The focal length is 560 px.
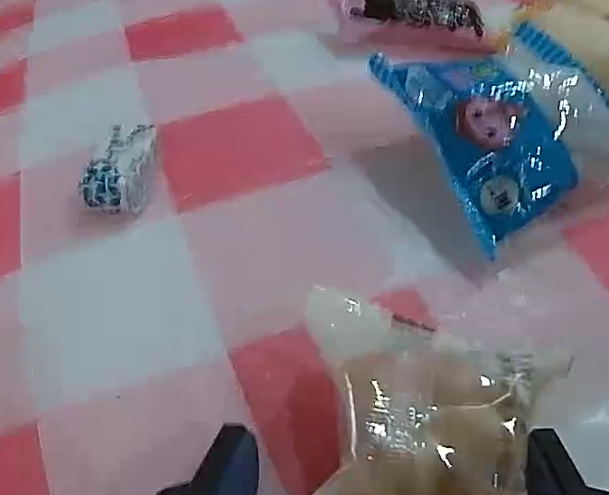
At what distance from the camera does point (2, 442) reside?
126 millimetres

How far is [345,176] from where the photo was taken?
0.619 feet

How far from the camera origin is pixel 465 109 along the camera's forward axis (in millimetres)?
165

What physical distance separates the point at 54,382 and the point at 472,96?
14.9 cm

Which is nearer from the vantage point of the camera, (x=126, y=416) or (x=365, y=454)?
(x=365, y=454)

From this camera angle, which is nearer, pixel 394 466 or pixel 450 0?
pixel 394 466

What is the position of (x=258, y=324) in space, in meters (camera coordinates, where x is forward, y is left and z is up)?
(0.149, 0.012, -0.021)

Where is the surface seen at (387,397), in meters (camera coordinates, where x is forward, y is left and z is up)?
(0.111, -0.017, -0.031)

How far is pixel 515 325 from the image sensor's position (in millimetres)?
146

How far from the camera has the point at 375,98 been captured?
221 mm

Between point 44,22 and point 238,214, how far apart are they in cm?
22.8

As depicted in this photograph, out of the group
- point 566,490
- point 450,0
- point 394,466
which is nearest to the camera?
point 566,490

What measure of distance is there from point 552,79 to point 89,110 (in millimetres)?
185

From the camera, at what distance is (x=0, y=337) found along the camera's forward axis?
149 mm

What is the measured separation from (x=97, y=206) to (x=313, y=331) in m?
0.09

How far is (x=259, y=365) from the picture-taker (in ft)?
0.46

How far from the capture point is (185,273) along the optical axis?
162mm

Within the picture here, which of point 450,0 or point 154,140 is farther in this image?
point 450,0

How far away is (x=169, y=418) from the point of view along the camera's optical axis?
0.13m

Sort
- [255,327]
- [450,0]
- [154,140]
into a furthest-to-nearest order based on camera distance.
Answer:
1. [450,0]
2. [154,140]
3. [255,327]

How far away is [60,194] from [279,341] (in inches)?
4.08

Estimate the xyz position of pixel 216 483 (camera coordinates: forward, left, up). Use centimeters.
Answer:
(9.3, 1.7, -4.2)
